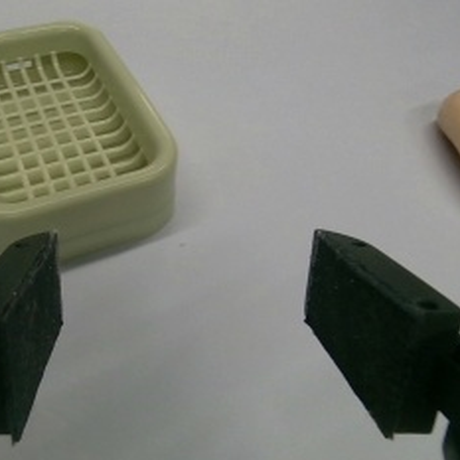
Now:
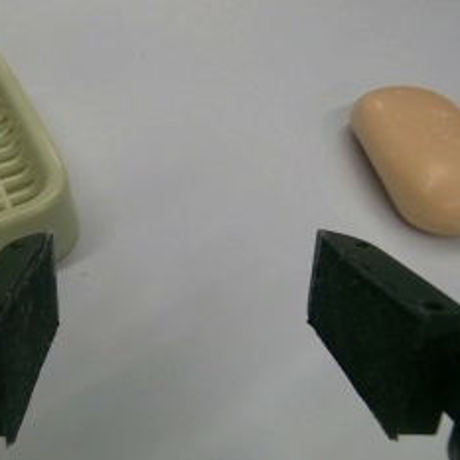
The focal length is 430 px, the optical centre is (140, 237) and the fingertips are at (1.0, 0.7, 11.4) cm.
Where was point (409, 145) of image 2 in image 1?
out of view
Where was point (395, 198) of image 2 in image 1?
out of view
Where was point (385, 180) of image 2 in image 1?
out of view
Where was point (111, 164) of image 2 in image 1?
[200, 146]
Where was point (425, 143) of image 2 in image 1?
out of view
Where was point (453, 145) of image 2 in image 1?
out of view
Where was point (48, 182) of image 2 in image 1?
[157, 154]
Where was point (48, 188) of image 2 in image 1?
[157, 160]
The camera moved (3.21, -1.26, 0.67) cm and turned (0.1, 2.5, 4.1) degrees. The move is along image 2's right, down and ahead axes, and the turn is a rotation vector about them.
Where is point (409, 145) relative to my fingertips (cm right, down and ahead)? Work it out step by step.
Same point in image 1: out of view, so can't triangulate
Depth by eye: about 19.3 cm
Right of the camera = (x - centre x) * depth / focal length = (409 - 140) * 19.3 / 430 = 12.1 cm
Down from the camera = (y - centre y) * depth / focal length = (145 - 237) * 19.3 / 430 = -4.1 cm
From the fingertips = (right, down, depth) - fingertips = (12.1, -4.1, 19.3) - (1.0, 0.7, 11.4) = (11.1, -4.8, 7.9) cm
Would the fingertips close on that exact spot? no
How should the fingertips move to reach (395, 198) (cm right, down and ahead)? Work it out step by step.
Same point in image 1: out of view, so can't triangulate
Depth by eye: about 19.1 cm
Right of the camera = (x - centre x) * depth / focal length = (395 - 140) * 19.1 / 430 = 11.3 cm
Down from the camera = (y - centre y) * depth / focal length = (198 - 237) * 19.1 / 430 = -1.7 cm
From the fingertips = (right, down, depth) - fingertips = (11.3, -1.7, 19.1) - (1.0, 0.7, 11.4) = (10.3, -2.4, 7.7) cm
Would the fingertips close on that exact spot? no
